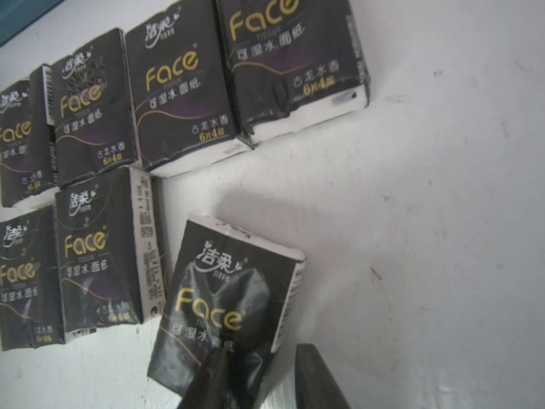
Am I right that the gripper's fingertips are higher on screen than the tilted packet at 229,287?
Nope.
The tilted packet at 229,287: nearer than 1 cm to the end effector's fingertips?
Nope.
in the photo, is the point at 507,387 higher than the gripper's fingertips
Nope.
